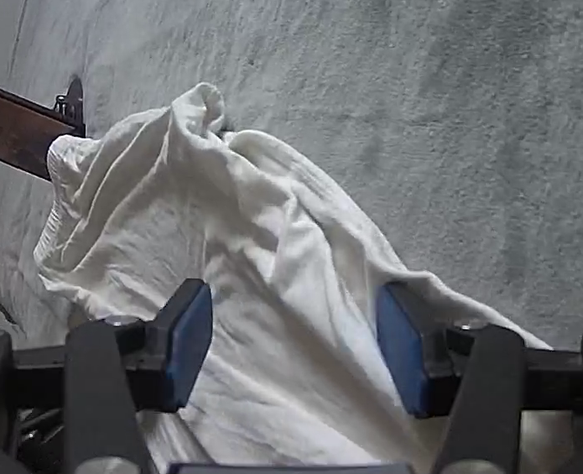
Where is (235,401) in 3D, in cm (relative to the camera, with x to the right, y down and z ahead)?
(-1.7, 5.0, 18.4)

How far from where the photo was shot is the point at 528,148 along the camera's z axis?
0.427ft

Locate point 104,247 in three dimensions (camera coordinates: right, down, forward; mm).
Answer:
(-108, 8, 353)

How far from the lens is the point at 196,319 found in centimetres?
11.9

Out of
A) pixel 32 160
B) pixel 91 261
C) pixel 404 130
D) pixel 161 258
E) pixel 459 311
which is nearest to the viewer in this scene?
pixel 459 311

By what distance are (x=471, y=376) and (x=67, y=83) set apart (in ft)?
2.00

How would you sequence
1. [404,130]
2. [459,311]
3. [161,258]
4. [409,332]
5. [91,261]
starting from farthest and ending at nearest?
1. [91,261]
2. [161,258]
3. [404,130]
4. [459,311]
5. [409,332]

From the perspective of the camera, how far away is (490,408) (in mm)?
74

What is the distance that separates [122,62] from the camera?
412 millimetres

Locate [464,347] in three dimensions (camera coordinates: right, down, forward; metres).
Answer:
(0.027, 0.018, 0.097)

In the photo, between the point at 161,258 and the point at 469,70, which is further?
the point at 161,258

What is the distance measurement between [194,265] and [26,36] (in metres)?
0.93

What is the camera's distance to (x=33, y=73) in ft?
2.79

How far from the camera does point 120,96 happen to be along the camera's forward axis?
410mm

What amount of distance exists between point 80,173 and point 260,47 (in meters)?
0.19

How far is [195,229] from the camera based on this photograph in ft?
0.78

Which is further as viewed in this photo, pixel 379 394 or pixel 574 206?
pixel 379 394

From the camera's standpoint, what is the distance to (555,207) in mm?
124

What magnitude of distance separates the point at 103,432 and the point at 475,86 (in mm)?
117

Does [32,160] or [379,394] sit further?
[32,160]

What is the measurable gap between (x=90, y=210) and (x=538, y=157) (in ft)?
0.97

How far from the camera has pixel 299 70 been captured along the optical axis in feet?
0.71

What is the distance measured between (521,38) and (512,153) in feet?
0.09
